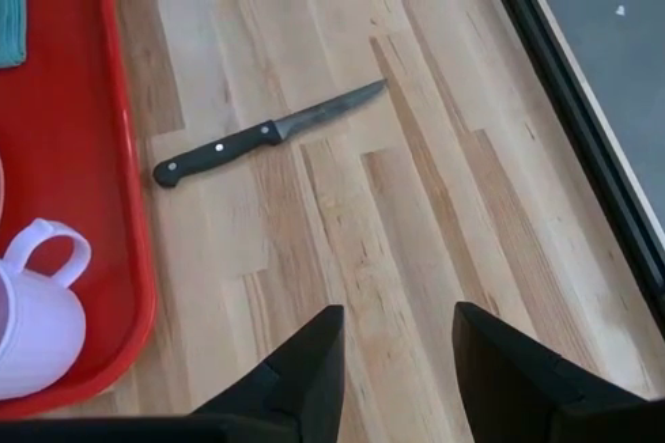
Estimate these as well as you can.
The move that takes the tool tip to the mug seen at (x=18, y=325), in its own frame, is 19.3 cm to the left, 6.7 cm down and 11.1 cm forward.
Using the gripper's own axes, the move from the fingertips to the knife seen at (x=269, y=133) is 8.1 cm to the left, 1.6 cm up and 27.7 cm forward.
